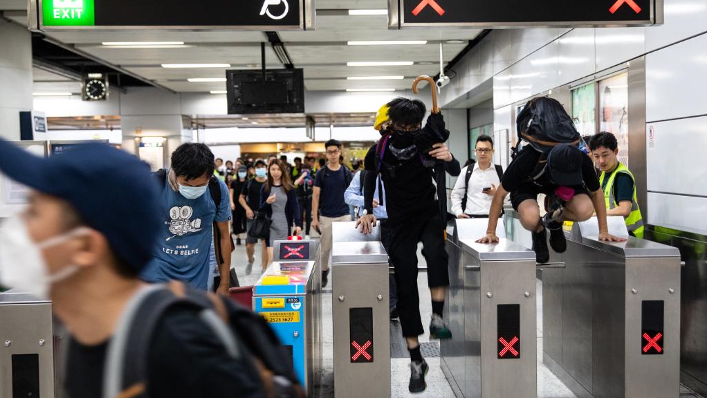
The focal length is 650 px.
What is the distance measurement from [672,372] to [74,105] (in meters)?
19.8

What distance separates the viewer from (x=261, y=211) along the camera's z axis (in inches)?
335

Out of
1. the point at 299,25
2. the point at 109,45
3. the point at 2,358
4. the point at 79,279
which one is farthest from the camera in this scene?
the point at 109,45

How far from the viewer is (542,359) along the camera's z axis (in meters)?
5.45

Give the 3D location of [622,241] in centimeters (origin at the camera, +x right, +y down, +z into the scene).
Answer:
(165, 26, 398)

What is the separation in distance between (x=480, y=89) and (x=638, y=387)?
11072 mm

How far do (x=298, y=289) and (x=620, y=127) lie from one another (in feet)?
15.1

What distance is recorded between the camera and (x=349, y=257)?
3.73 m

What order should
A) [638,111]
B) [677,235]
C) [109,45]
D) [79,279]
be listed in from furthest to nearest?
[109,45] > [638,111] > [677,235] > [79,279]

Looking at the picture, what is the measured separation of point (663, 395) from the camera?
376 centimetres

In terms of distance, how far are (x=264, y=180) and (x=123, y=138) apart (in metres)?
12.1

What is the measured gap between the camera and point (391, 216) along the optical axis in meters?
4.06

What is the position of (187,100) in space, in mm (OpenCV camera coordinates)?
(-5079, -3032, 19949)

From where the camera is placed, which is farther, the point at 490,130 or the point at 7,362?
the point at 490,130

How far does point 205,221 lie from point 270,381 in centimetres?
275

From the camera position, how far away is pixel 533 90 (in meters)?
9.59

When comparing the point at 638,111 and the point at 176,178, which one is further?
the point at 638,111

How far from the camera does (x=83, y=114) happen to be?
66.3 ft

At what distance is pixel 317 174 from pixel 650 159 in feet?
13.0

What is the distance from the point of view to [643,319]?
3725mm

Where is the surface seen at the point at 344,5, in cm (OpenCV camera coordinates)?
(-12, -276, 928)

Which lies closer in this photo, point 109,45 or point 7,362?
point 7,362

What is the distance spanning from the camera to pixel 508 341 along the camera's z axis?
3738 millimetres
